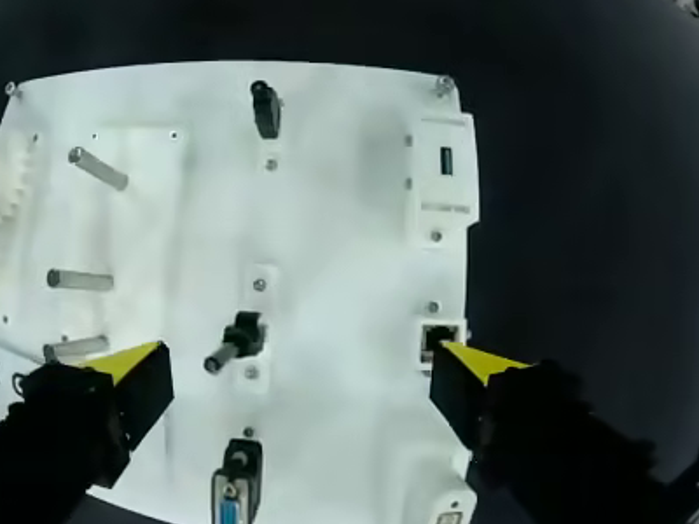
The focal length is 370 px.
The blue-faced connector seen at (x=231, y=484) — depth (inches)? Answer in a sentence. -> The z-distance from the camera to the blue-faced connector seen at (x=231, y=484) is 4.4 in.
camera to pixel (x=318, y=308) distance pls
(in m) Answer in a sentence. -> The camera sees pixel (x=318, y=308) at a depth of 0.159 m.
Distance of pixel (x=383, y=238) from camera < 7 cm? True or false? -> False
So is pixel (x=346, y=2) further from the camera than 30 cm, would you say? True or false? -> False
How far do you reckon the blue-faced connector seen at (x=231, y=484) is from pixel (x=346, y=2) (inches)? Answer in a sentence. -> The Euclidean distance from the blue-faced connector seen at (x=231, y=484) to pixel (x=346, y=2) measures 9.8 in.
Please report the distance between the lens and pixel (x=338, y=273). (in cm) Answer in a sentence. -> From where the picture was taken, pixel (x=338, y=273) is about 16.1 cm away.
